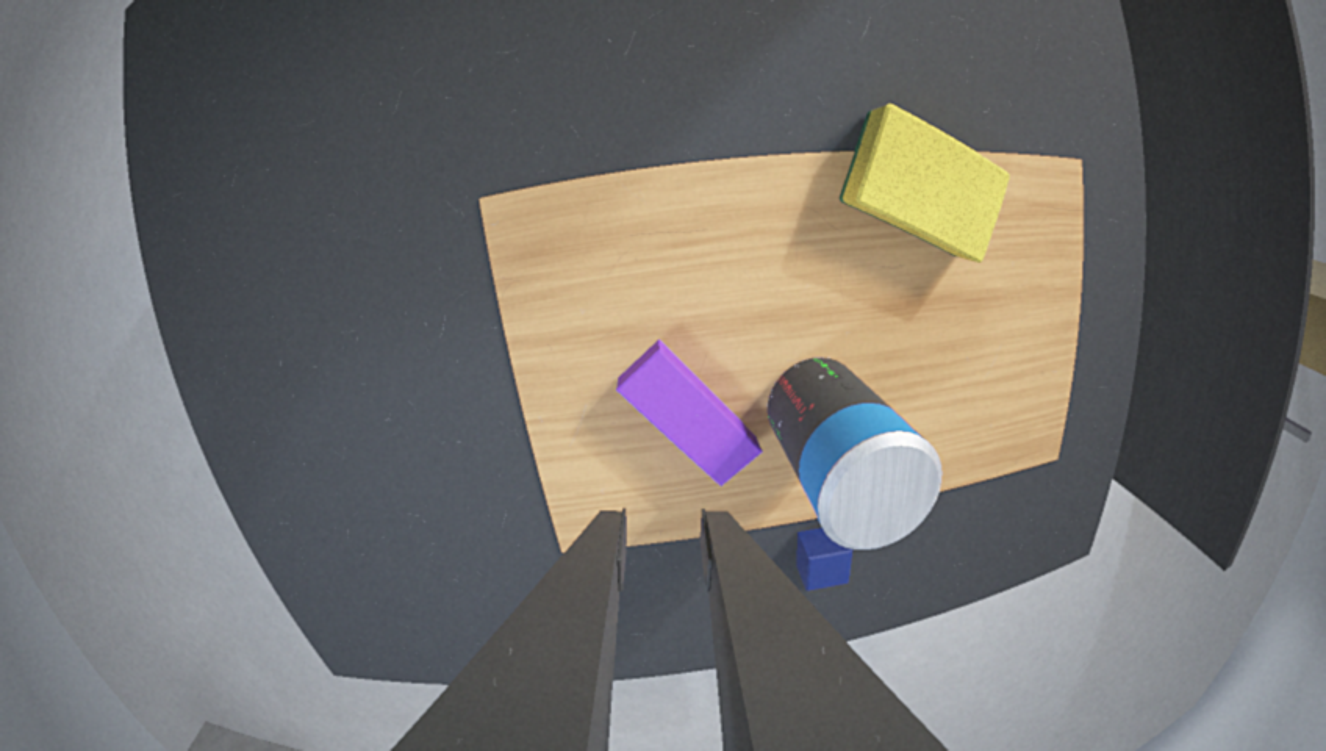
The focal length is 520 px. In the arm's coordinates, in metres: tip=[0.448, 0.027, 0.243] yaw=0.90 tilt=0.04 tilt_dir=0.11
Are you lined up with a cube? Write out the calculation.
Cube: pixel (821, 560)
Where the gripper would land: (652, 332)
Gap right in the image ≈ 0.123 m
Gap up in the image ≈ -0.159 m
Image right, in the arm's axes = (cos(yaw), sin(yaw)) = (cos(0.90), sin(0.90)) = (0.622, 0.783)
Image up, in the arm's axes = (-sin(yaw), cos(yaw)) = (-0.783, 0.622)
Move = gap right × image right + gap up × image up = 0.123 × (0.622, 0.783) + (-0.159) × (-0.783, 0.622) = (0.201, -0.003) m
New position = tip + move = (0.448, 0.027) + (0.201, -0.003) = (0.649, 0.024) m
Distance to move = √(0.201² + (-0.003)²) = 0.201 m
Lined up (within 0.02 m)? 0.201 ≥ 0.02, so no
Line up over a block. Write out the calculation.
Block: pixel (688, 413)
Where the gripper would land: (652, 332)
Gap right in the image ≈ 0.022 m
Gap up in the image ≈ -0.044 m
Image right, in the arm's axes = (cos(yaw), sin(yaw)) = (cos(0.90), sin(0.90)) = (0.622, 0.783)
Image up, in the arm's axes = (-sin(yaw), cos(yaw)) = (-0.783, 0.622)
Move = gap right × image right + gap up × image up = 0.022 × (0.622, 0.783) + (-0.044) × (-0.783, 0.622) = (0.048, -0.010) m
New position = tip + move = (0.448, 0.027) + (0.048, -0.010) = (0.496, 0.017) m
Distance to move = √(0.048² + (-0.010)²) = 0.049 m
Lined up before the move (within 0.02 m)? 0.049 ≥ 0.02, so no
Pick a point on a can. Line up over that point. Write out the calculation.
Can: pixel (852, 454)
Where the gripper would land: (652, 332)
Gap right in the image ≈ 0.088 m
Gap up in the image ≈ -0.022 m
Image right, in the arm's axes = (cos(yaw), sin(yaw)) = (cos(0.90), sin(0.90)) = (0.622, 0.783)
Image up, in the arm's axes = (-sin(yaw), cos(yaw)) = (-0.783, 0.622)
Move = gap right × image right + gap up × image up = 0.088 × (0.622, 0.783) + (-0.022) × (-0.783, 0.622) = (0.072, 0.055) m
New position = tip + move = (0.448, 0.027) + (0.072, 0.055) = (0.520, 0.082) m
Distance to move = √(0.072² + 0.055²) = 0.091 m
Lined up before the move (within 0.02 m)? 0.091 ≥ 0.02, so no
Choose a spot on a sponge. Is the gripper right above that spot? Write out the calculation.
Sponge: pixel (924, 183)
Where the gripper would land: (652, 332)
Gap right in the image ≈ 0.158 m
Gap up in the image ≈ 0.102 m
Image right, in the arm's axes = (cos(yaw), sin(yaw)) = (cos(0.90), sin(0.90)) = (0.622, 0.783)
Image up, in the arm's axes = (-sin(yaw), cos(yaw)) = (-0.783, 0.622)
Move = gap right × image right + gap up × image up = 0.158 × (0.622, 0.783) + 0.102 × (-0.783, 0.622) = (0.018, 0.187) m
New position = tip + move = (0.448, 0.027) + (0.018, 0.187) = (0.466, 0.214) m
Distance to move = √(0.018² + 0.187²) = 0.188 m
Lined up (within 0.02 m)? 0.188 ≥ 0.02, so no
